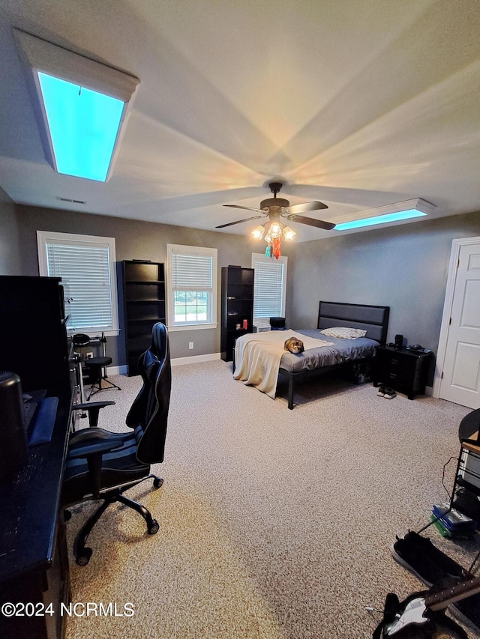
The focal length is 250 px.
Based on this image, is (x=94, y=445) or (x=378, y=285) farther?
(x=378, y=285)

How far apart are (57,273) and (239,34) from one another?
387 centimetres

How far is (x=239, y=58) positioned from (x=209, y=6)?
0.25 meters

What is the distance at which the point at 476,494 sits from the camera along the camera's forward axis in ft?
5.26

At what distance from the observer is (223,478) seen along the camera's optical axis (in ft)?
6.66

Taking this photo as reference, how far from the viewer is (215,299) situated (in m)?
5.15

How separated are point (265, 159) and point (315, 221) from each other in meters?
0.93

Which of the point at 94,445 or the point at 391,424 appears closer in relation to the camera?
the point at 94,445

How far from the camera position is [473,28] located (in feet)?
3.29

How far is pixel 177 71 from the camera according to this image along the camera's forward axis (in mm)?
1235

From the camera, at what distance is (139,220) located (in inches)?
165

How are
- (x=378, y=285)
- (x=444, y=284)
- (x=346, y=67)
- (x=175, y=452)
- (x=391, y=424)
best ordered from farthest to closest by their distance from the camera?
(x=378, y=285) > (x=444, y=284) > (x=391, y=424) > (x=175, y=452) > (x=346, y=67)

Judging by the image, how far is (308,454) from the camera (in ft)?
7.68

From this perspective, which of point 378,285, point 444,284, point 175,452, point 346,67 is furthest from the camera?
point 378,285

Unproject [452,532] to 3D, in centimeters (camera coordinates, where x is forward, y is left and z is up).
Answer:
(156, -134, -135)

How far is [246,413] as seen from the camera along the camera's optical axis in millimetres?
3072

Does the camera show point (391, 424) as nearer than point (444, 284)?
Yes

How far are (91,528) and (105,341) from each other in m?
3.03

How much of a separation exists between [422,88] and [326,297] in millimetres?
4180

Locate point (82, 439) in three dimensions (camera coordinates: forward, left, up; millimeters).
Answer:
(1579, 1004, -767)

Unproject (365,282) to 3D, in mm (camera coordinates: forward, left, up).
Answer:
(4531, -2304, 674)

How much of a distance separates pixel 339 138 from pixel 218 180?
1.19 metres

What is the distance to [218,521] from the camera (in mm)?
1660
